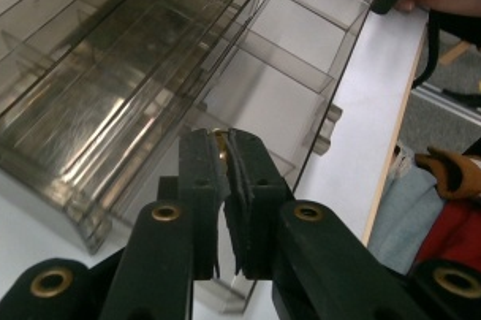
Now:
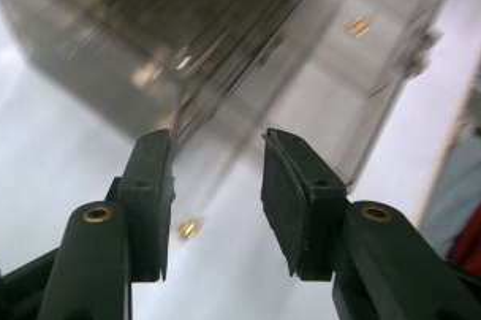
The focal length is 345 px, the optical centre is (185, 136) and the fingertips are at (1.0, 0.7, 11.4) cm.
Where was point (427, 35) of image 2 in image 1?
[329, 112]
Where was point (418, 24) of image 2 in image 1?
[324, 97]
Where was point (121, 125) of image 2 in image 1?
[39, 218]
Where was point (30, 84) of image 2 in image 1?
out of view
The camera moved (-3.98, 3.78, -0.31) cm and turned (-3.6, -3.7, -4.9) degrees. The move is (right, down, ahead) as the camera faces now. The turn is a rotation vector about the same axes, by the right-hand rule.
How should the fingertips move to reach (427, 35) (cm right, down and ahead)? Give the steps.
In image 1: (329, 112)
Lens distortion: small
Corrected for the turn = (329, 112) rotated by (3.6, 3.7, 4.9) degrees = (359, 103)
Parallax in x = 359 - 427 = -68 px
Pixels from centre = 359 - 185 = 174 px
Depth = (focal length * move right - pixels from centre * move ahead) / parallax = (345 * (-3.98) - 174 * (-0.31)) / (-68) = (-1373.1 - (-53.94)) / (-68) = -1319.16 / (-68) = 19.4 cm
Right of the camera ~ 13.8 cm
Down from the camera ~ -5.7 cm
From the fingertips = (right, down, depth) - fingertips = (13.8, -5.7, 19.4) - (1.0, 0.7, 11.4) = (12.8, -6.4, 8.0) cm
Between the fingers? no
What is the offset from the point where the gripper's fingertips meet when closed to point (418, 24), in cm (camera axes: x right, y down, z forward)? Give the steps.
In image 1: (324, 97)
Lens distortion: small
Corrected for the turn = (324, 97) rotated by (3.6, 3.7, 4.9) degrees = (356, 87)
Parallax in y = 87 - 24 = 63 px
Pixels from centre = 87 - 136 = -49 px
Depth = (focal length * move down - pixels from centre * move ahead) / parallax = (345 * 3.78 - (-49) * (-0.31)) / 63 = (1304.1 - 15.19) / 63 = 1288.91 / 63 = 20.5 cm
Right of the camera ~ 14.0 cm
Down from the camera ~ -6.8 cm
From the fingertips = (right, down, depth) - fingertips = (14.0, -6.8, 20.5) - (1.0, 0.7, 11.4) = (13.0, -7.5, 9.1) cm
Between the fingers? no
